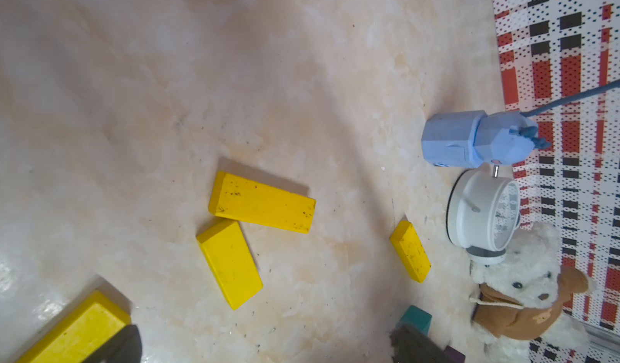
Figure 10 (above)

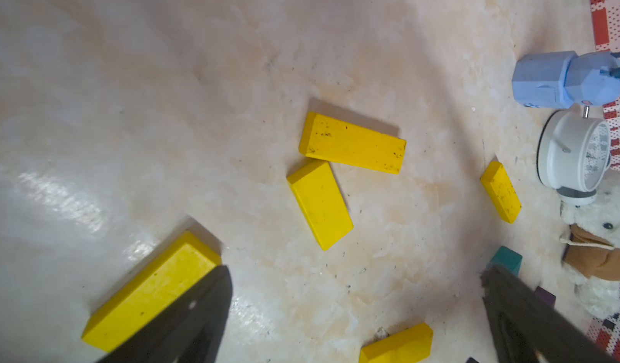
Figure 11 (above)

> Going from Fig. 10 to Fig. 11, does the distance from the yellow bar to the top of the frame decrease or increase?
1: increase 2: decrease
2
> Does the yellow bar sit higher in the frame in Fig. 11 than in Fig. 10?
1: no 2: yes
2
